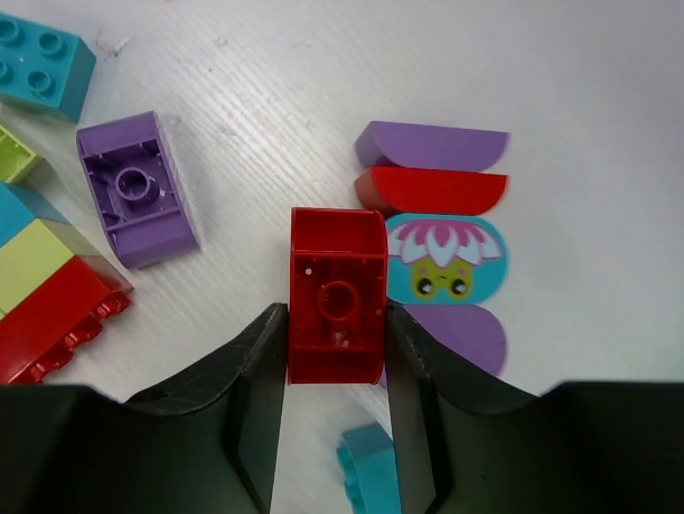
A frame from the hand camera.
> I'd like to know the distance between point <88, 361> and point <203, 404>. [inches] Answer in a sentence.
That's roughly 6.0 in.
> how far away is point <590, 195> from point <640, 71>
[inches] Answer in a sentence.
I'd say 3.1 in.
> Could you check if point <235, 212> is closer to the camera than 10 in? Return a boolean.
True
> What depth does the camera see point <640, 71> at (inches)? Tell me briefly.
Around 9.7 in.
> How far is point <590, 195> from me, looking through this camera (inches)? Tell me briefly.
Estimated at 9.4 in.
